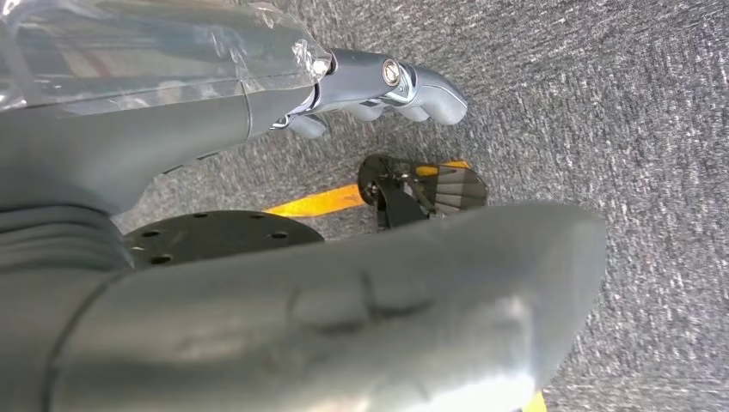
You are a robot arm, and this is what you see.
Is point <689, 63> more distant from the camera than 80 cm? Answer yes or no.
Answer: No
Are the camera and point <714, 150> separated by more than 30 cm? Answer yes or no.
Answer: Yes
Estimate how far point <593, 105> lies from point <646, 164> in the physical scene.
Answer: They're about 8.9 cm apart.
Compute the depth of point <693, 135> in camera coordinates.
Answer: The depth is 39.3 cm.
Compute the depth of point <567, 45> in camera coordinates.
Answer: I'd estimate 41.7 cm.
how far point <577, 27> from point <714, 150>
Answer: Approximately 19.5 cm.
